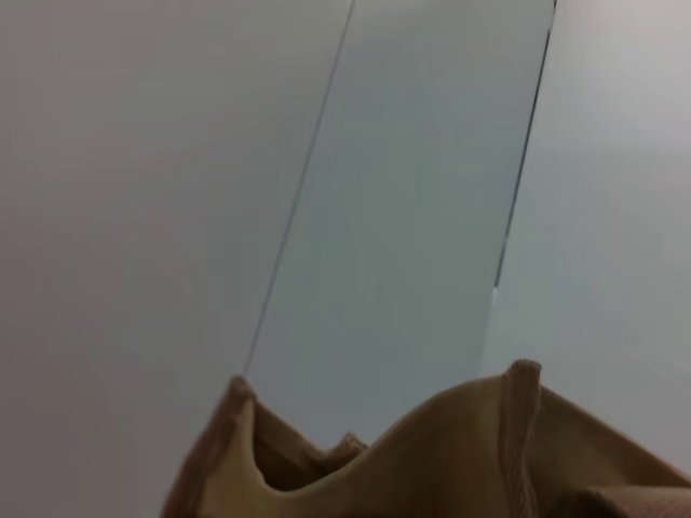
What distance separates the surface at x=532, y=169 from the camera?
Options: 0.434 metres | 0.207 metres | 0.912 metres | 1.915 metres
0.912 metres
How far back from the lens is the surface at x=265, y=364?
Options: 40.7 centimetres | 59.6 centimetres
59.6 centimetres
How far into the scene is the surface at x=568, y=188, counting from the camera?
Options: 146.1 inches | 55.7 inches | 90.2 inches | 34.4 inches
34.4 inches
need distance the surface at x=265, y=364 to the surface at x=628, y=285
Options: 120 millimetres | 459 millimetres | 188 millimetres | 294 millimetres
459 millimetres
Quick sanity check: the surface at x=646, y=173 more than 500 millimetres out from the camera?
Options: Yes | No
Yes
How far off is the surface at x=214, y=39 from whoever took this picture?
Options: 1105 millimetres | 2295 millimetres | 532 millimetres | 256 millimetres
532 millimetres
